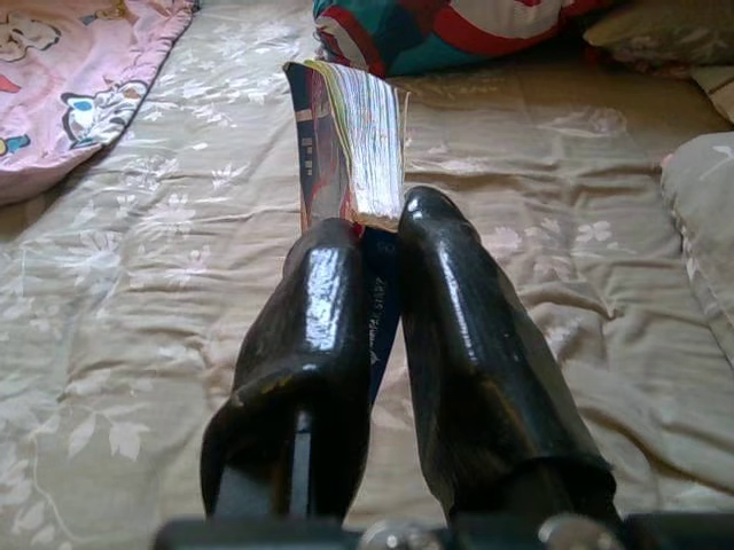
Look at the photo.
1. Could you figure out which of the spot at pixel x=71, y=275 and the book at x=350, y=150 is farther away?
The spot at pixel x=71, y=275.
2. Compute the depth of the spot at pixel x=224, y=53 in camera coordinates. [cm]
Estimated at 89.8 cm.
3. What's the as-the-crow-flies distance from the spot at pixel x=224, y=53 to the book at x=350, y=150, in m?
0.934 m or so.
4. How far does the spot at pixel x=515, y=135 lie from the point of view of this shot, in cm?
About 69.2 cm from the camera.
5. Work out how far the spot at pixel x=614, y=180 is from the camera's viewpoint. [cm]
Looks like 61.6 cm.
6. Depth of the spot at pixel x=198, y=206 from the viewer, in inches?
Depth: 24.2 in.
